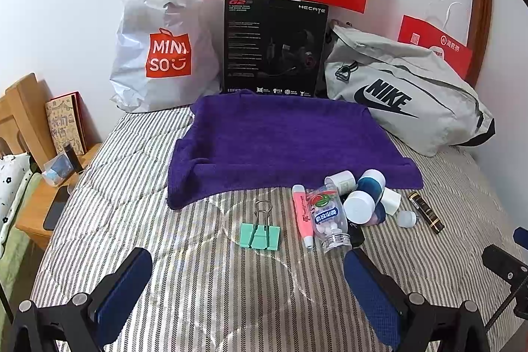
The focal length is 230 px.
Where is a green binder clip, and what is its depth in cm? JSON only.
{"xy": [263, 237], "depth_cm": 24.1}
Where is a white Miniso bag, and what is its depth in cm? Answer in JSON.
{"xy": [165, 64], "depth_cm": 35.5}
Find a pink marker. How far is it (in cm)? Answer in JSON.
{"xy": [304, 222], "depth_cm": 25.5}
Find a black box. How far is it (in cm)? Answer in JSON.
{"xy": [273, 35], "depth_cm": 39.3}
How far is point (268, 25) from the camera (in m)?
0.38
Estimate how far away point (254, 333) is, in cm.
17.7
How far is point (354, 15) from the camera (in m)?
0.40
